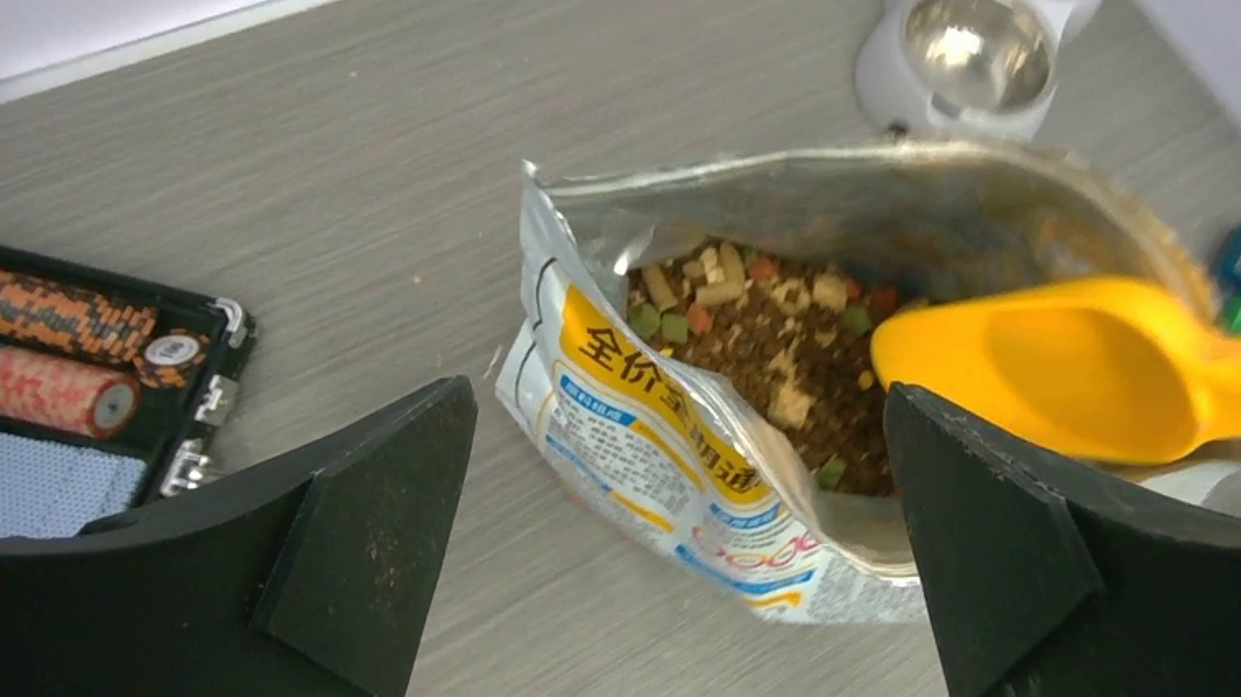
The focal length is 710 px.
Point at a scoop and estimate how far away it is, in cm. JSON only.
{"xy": [1080, 360], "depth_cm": 22.4}
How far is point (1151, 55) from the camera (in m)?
0.645
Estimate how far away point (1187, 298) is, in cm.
20.9
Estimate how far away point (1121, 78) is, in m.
0.632
